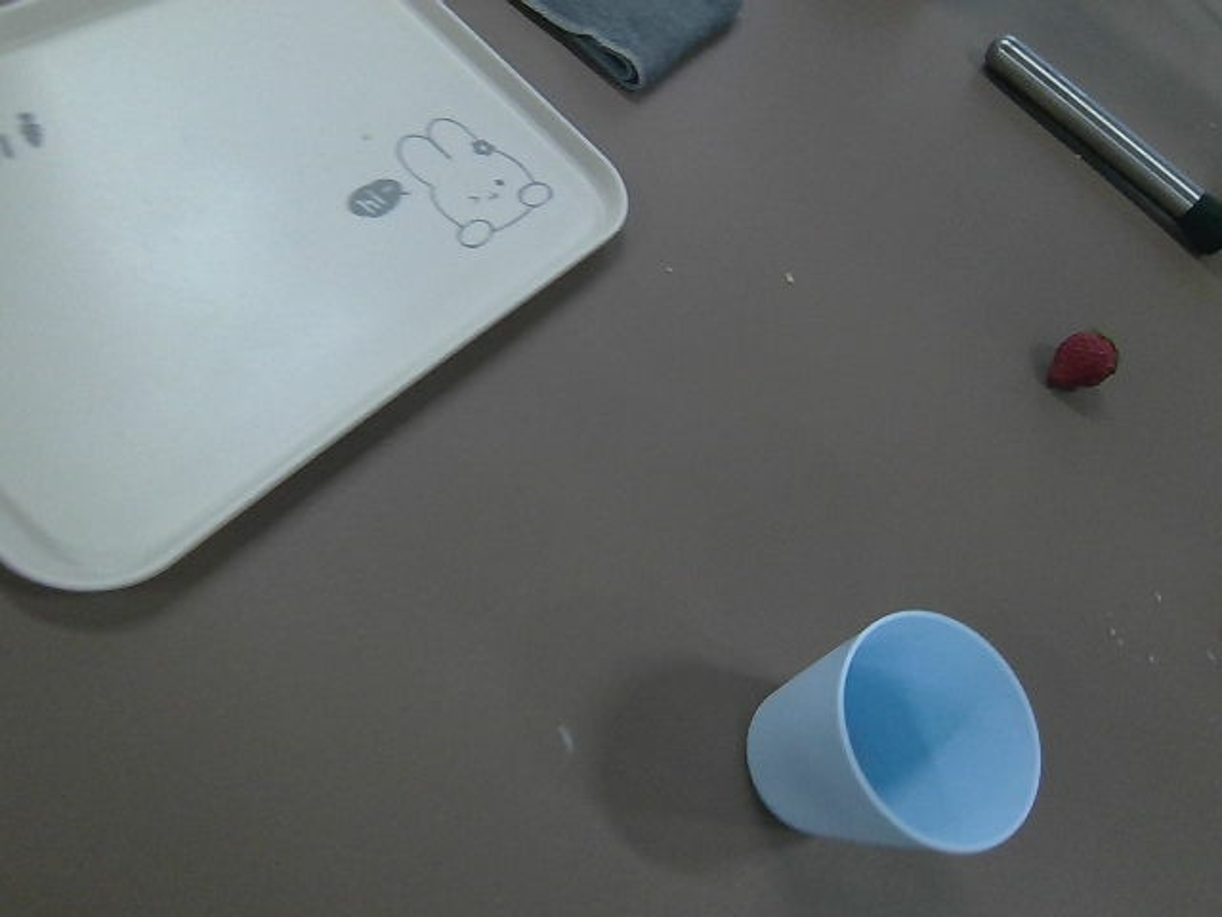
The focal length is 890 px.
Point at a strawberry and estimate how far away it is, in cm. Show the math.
Location: (1083, 362)
Opposite edges: (1082, 333), (1082, 386)
Span in the image = 386 − 333 = 53 px
Physical span ≈ 2.9 cm
Distance = focal length × physical span / span in the image = 890 × 2.9 / 53 = 48.7 cm
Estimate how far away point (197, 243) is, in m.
0.35
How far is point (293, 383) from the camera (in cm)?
34.1
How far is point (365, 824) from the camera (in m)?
0.29
